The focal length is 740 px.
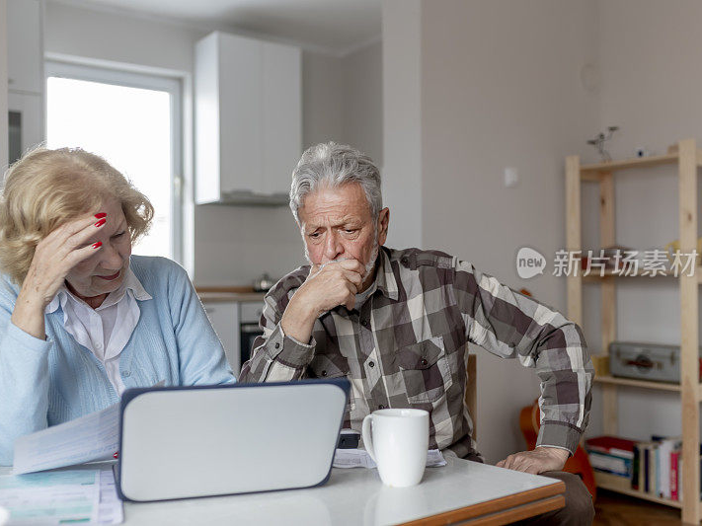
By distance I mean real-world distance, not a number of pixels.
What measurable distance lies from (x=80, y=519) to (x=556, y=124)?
11.1 feet

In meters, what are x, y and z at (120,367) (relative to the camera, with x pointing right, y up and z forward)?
(-0.44, -0.20, 1.40)

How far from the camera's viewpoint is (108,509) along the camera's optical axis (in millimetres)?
880

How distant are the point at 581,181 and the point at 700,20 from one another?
923mm

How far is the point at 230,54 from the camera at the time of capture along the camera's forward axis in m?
4.98

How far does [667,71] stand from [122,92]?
11.2 feet

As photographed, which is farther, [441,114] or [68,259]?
[441,114]

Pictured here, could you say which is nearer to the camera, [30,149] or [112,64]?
[30,149]

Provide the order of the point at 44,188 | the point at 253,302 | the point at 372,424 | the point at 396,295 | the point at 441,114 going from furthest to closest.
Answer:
the point at 253,302, the point at 441,114, the point at 396,295, the point at 44,188, the point at 372,424

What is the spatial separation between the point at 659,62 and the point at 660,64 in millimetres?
13

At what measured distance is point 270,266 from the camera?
5.43 metres

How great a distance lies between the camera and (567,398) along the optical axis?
1.53m

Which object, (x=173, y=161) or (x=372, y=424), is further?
(x=173, y=161)

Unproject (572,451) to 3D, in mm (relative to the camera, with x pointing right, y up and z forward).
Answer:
(437, -372, 1473)

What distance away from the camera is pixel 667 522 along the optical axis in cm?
322

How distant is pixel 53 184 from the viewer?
1267mm

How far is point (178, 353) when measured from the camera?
1.52m

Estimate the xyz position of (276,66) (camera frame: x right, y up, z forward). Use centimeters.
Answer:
(-52, 138, 522)

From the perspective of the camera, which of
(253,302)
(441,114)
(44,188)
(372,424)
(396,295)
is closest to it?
(372,424)

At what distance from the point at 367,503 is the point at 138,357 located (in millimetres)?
680

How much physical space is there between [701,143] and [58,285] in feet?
10.6

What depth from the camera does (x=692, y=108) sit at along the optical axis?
358 centimetres

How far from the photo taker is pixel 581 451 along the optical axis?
3.43 meters
